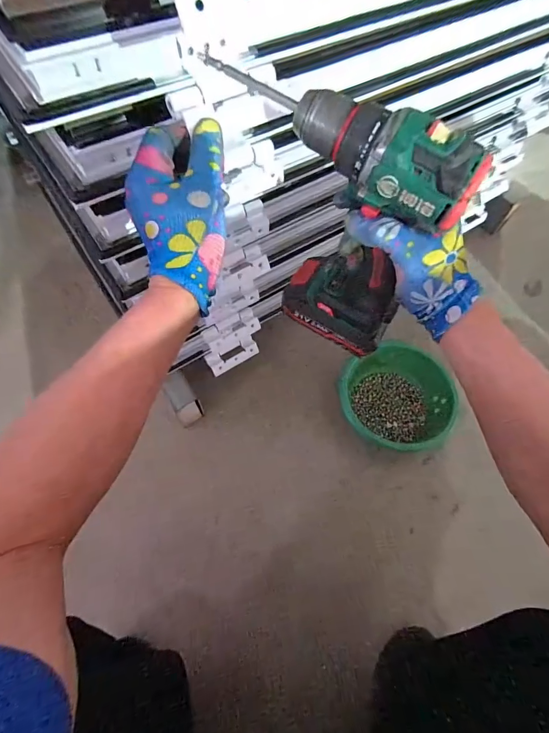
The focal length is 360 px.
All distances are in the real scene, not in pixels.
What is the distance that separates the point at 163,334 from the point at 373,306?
20.8cm

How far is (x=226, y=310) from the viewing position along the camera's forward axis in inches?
23.36

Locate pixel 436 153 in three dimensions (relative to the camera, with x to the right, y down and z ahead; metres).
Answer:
(0.102, -0.135, 0.230)

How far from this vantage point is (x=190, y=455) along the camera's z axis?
707 millimetres

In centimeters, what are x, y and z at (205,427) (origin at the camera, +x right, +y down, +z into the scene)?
(-13.7, 12.1, 72.3)

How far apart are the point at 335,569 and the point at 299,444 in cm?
23.5

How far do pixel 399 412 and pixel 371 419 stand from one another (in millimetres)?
61

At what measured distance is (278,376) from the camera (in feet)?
2.443

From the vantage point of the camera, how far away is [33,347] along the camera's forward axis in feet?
2.594

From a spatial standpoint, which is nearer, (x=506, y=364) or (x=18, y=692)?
(x=18, y=692)

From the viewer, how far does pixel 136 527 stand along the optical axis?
24.95 inches

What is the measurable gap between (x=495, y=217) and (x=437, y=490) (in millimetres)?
747

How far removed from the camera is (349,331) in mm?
393

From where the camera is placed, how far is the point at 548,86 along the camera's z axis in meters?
0.645

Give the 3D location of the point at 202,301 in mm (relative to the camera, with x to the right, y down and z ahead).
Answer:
(-57, -51, 286)

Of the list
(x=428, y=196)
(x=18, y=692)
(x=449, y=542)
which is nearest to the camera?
(x=18, y=692)

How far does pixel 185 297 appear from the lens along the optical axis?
11.62 inches

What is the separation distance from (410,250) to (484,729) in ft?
1.725

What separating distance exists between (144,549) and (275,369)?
401 mm

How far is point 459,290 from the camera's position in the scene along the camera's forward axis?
0.967 feet

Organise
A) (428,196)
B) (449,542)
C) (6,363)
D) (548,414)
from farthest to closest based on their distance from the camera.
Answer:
(6,363), (449,542), (548,414), (428,196)

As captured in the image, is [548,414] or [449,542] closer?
[548,414]

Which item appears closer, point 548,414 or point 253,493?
point 548,414
